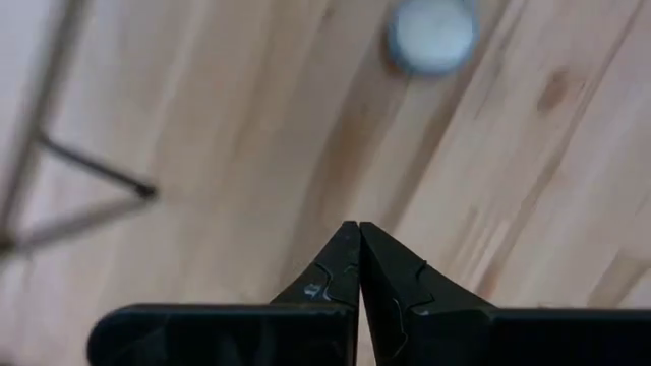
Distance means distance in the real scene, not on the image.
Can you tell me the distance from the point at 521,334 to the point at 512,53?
11.37 inches

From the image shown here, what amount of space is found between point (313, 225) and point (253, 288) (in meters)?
0.082

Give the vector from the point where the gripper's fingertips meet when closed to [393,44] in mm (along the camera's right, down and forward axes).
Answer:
(38, -124, 134)

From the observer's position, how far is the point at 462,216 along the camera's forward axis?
28.5cm

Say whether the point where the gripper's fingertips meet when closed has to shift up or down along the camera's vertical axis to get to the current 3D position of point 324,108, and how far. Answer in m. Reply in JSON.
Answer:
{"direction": "up", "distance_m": 0.084}

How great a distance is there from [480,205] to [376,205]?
0.089m

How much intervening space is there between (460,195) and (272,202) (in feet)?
0.533

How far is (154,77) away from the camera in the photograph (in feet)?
0.901

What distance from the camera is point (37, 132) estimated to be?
11.20 inches

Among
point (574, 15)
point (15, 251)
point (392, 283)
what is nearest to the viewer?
point (392, 283)

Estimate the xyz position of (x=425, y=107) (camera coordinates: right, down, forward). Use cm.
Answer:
(8.1, -6.5, 27.2)

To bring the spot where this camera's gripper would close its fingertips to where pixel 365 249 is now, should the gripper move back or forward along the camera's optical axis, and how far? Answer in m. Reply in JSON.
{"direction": "back", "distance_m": 0.023}

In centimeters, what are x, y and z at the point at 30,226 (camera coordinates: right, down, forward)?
(-27.2, 3.7, 29.8)

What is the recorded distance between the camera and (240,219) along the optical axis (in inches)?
11.47

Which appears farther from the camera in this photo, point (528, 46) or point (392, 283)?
point (528, 46)

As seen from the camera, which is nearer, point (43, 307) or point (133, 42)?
point (133, 42)

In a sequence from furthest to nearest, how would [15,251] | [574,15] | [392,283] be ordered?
[15,251], [574,15], [392,283]

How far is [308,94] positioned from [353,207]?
0.103 m

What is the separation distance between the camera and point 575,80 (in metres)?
0.265

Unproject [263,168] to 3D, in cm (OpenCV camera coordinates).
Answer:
(-5.5, -1.5, 28.4)

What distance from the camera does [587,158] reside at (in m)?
0.274

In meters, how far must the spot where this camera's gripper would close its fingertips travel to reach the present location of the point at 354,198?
0.176

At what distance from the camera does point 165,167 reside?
11.26 inches

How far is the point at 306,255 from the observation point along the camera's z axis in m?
0.294

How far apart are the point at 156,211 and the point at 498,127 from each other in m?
0.305

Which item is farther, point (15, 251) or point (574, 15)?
point (15, 251)

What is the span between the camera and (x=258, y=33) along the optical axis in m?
0.267
